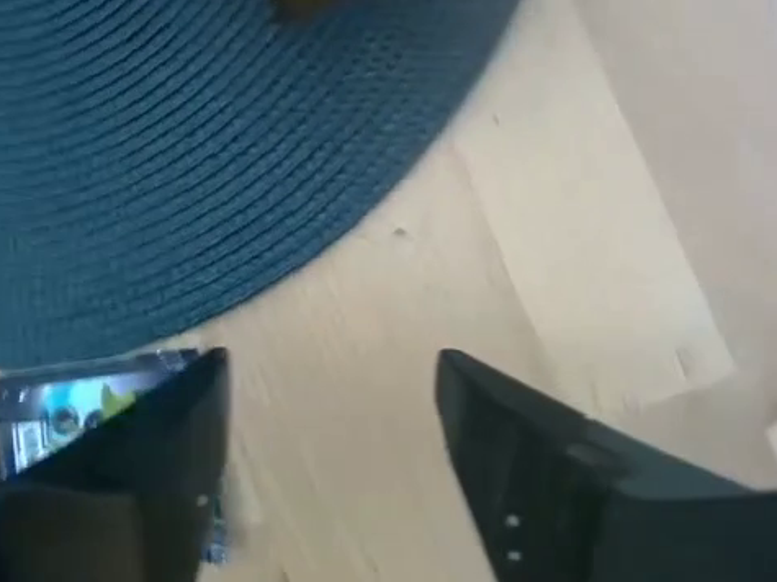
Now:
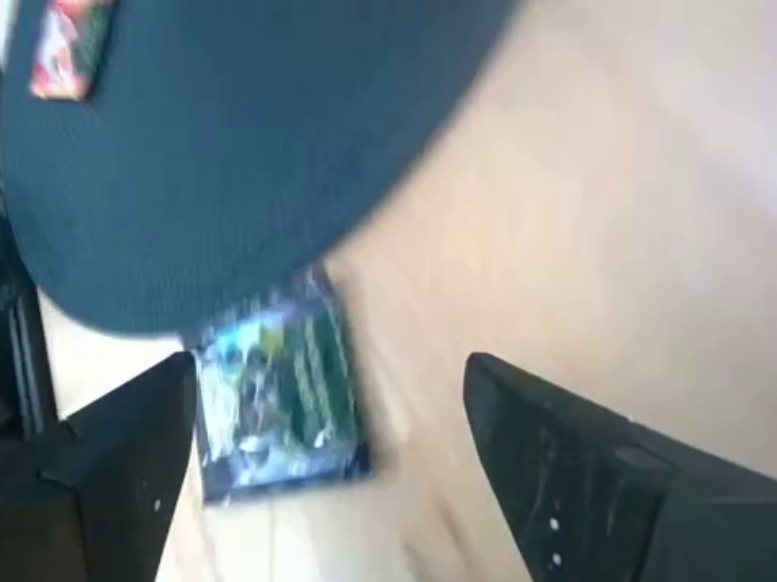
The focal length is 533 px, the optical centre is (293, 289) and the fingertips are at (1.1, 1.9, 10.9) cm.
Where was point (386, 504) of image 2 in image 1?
[230, 579]
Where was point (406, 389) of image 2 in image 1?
[263, 480]
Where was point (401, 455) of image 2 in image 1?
[250, 534]
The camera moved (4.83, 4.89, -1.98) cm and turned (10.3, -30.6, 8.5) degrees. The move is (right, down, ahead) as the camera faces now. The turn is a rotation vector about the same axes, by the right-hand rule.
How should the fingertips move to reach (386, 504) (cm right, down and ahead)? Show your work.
In image 1: (230, 579)
Lens distortion: small
Without the rotation = (230, 579) rotated by (-10.3, 30.6, -8.5) degrees = (608, 750)
Shift in y = 750 - 504 = 246 px
Pixels from centre = 750 - 289 = 461 px
Depth = (focal length × move down - pixels from centre × move ahead) / shift = (533 × 4.89 - 461 × (-1.98)) / 246 = (2606.37 - (-912.78)) / 246 = 3519.15 / 246 = 14.3 cm
Right of the camera = (x - centre x) × depth / focal length = (386 - 293) × 14.3 / 533 = 2.5 cm
Down from the camera = (y - centre y) × depth / focal length = (504 - 289) × 14.3 / 533 = 5.8 cm
Offset = (right, down, depth) - fingertips = (2.5, 5.8, 14.3) - (1.1, 1.9, 10.9) = (1.4, 3.9, 3.4) cm
Would closing now pinch that exact spot? no
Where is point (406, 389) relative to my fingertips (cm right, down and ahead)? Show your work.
In image 1: (263, 480)
Lens distortion: small
Without the rotation = (263, 480) rotated by (-10.3, 30.6, -8.5) degrees = (629, 616)
Shift in y = 616 - 389 = 227 px
Pixels from centre = 616 - 289 = 327 px
Depth = (focal length × move down - pixels from centre × move ahead) / shift = (533 × 4.89 - 327 × (-1.98)) / 227 = (2606.37 - (-647.46)) / 227 = 3253.83 / 227 = 14.3 cm
Right of the camera = (x - centre x) × depth / focal length = (406 - 293) × 14.3 / 533 = 3.0 cm
Down from the camera = (y - centre y) × depth / focal length = (389 - 289) × 14.3 / 533 = 2.7 cm
Offset = (right, down, depth) - fingertips = (3.0, 2.7, 14.3) - (1.1, 1.9, 10.9) = (1.9, 0.8, 3.4) cm
Would closing now pinch that exact spot? no
